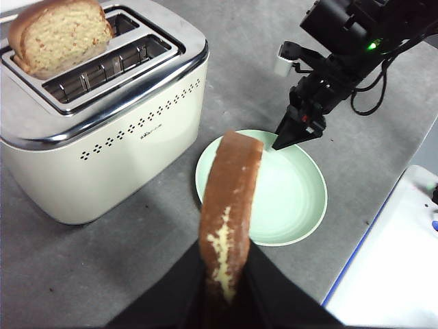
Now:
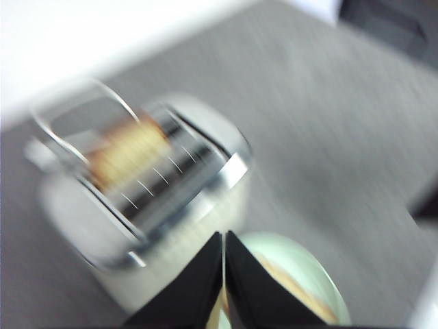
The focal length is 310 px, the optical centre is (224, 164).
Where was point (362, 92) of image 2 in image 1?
hidden
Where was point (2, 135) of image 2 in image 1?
out of view
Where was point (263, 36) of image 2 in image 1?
out of view
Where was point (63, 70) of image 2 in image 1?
out of view
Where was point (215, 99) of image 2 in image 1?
hidden
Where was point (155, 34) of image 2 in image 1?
out of view
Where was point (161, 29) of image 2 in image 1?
out of view
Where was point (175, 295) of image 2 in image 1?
on the gripper
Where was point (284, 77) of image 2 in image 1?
[252, 16]
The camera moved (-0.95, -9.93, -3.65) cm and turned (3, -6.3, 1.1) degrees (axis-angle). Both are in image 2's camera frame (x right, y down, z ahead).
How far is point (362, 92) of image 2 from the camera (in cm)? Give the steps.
Same point in image 1: hidden, so can't triangulate
Depth by eye ≈ 79.9 cm
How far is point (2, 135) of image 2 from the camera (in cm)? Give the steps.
Same point in image 1: out of view, so can't triangulate
Depth by eye ≈ 64.1 cm
